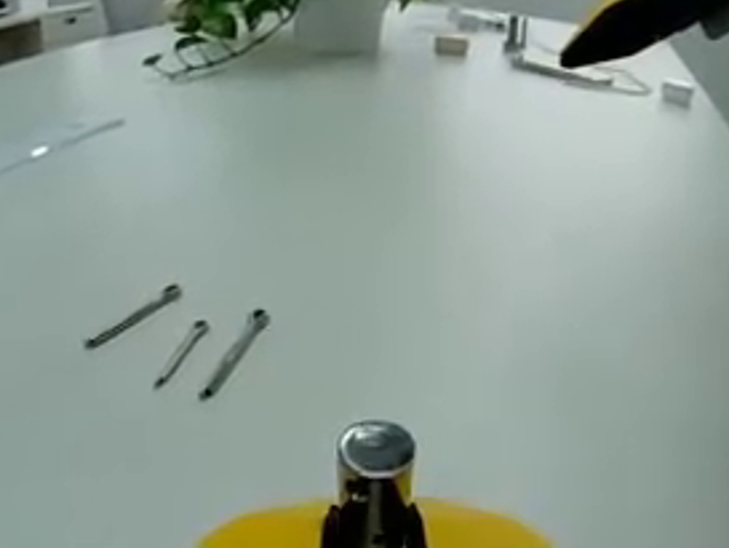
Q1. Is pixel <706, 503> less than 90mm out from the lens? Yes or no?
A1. No.

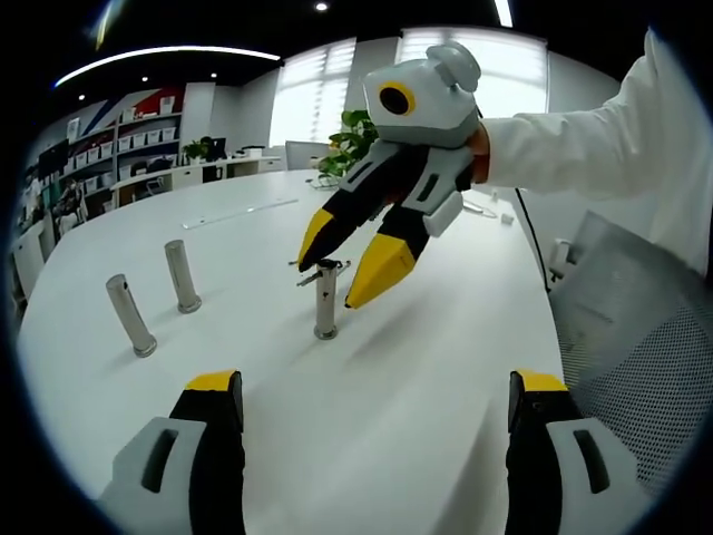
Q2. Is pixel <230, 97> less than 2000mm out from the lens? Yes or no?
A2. No.

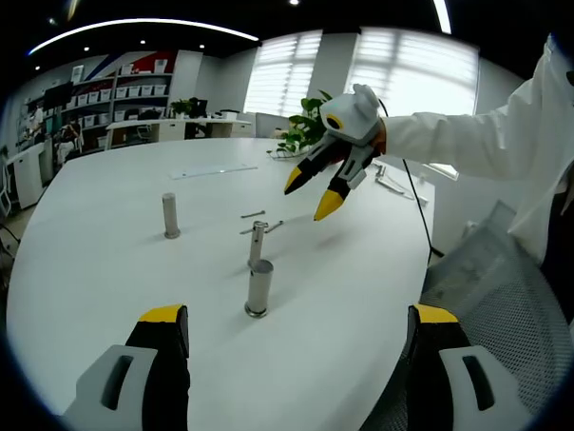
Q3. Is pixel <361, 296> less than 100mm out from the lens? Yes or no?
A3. No.

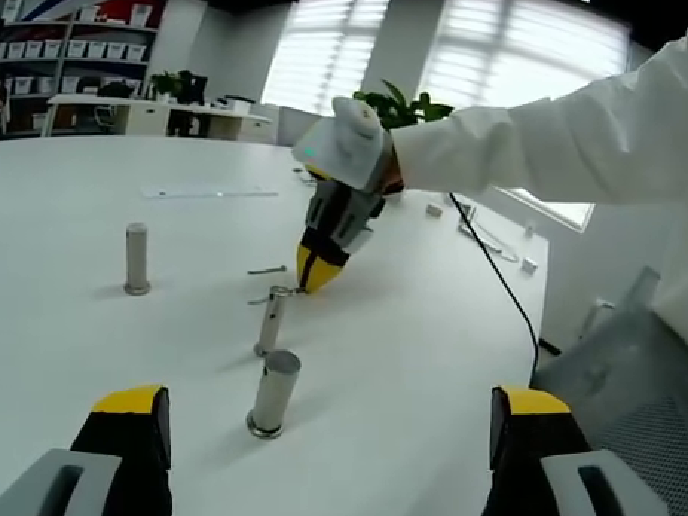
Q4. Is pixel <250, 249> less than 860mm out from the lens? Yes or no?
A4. Yes.

